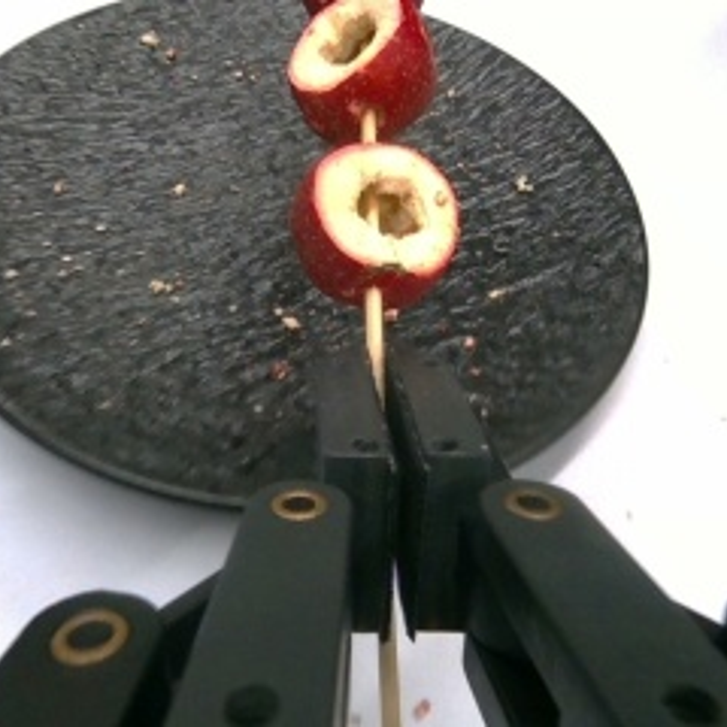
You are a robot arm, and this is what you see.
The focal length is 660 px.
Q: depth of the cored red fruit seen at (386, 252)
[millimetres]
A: The camera is 94mm from the cored red fruit seen at (386, 252).
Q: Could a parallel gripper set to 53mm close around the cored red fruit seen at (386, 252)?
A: Yes
